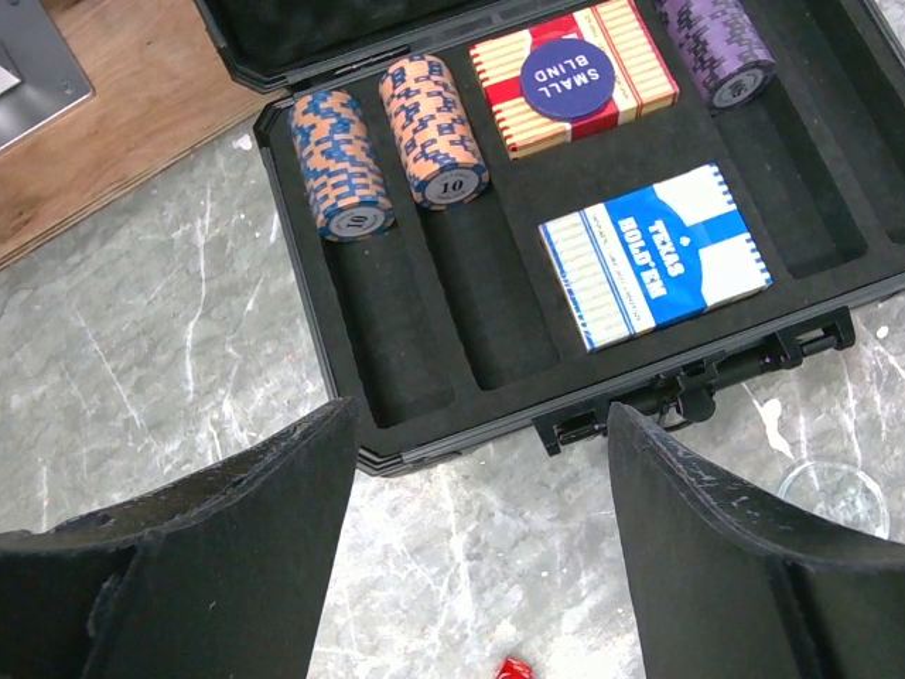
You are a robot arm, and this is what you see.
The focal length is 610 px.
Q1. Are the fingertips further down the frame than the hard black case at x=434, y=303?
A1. Yes.

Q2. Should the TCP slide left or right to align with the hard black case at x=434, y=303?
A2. Left.

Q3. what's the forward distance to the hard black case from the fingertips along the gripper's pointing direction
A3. 12.0 cm.

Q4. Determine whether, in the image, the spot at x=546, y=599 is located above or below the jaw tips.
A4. Below.

